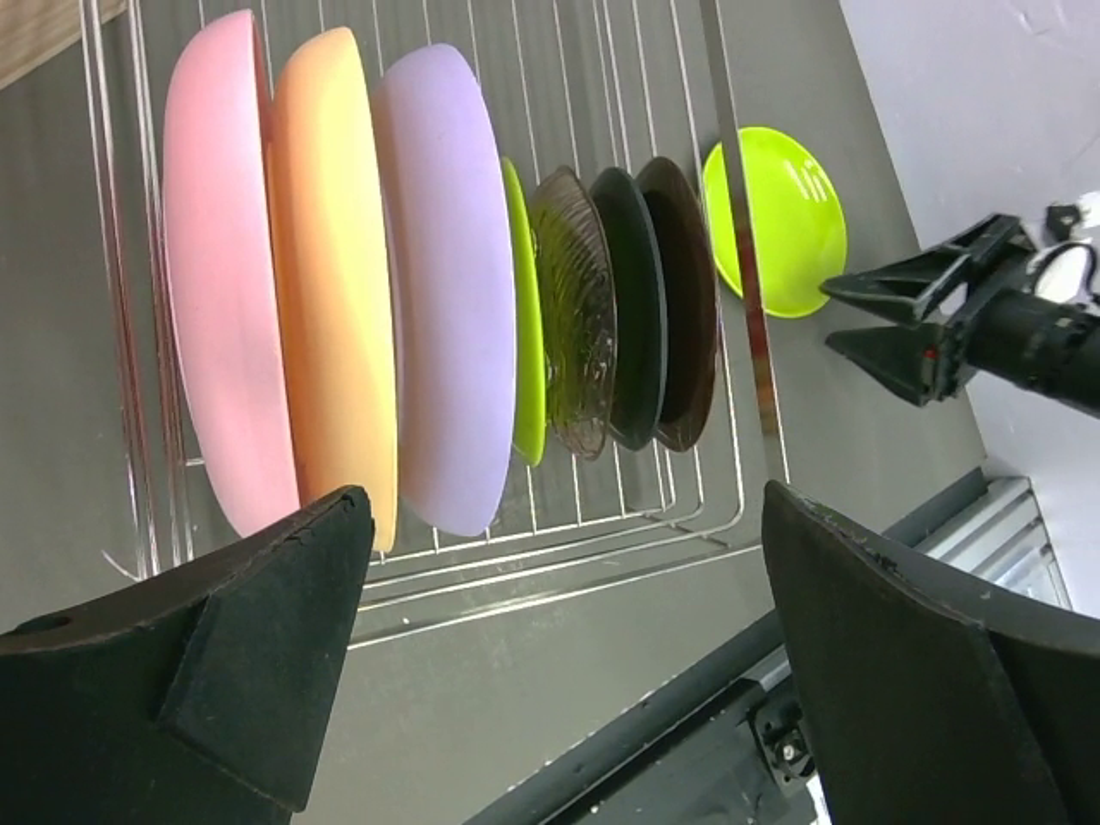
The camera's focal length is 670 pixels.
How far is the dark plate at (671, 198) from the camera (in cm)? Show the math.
Actual span ≈ 14.0 cm
Edge pixels: (672, 163), (693, 445)
Span in the image = √((693 − 672)² + (445 − 163)²) = 283 px
Depth = focal length × actual span ÷ span in the image = 670 × 14.0 ÷ 283 = 33.1 cm
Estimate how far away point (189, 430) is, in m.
0.33
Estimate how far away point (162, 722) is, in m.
0.07
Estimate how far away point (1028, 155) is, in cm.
57.5
